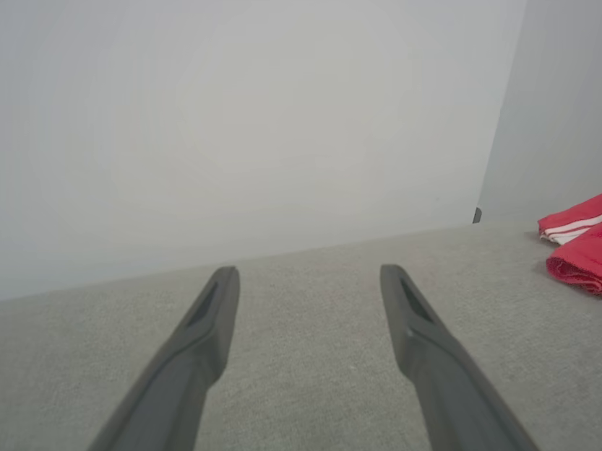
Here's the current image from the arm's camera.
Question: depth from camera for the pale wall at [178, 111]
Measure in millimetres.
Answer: Roughly 503 millimetres.

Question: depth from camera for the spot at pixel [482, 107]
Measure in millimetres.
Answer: Roughly 633 millimetres.

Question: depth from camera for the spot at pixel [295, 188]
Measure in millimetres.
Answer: Roughly 608 millimetres.

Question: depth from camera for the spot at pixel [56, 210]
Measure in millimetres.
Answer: Roughly 524 millimetres.

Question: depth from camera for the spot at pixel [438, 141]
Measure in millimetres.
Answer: Roughly 641 millimetres.

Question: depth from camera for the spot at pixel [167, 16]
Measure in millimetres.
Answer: Roughly 441 millimetres.

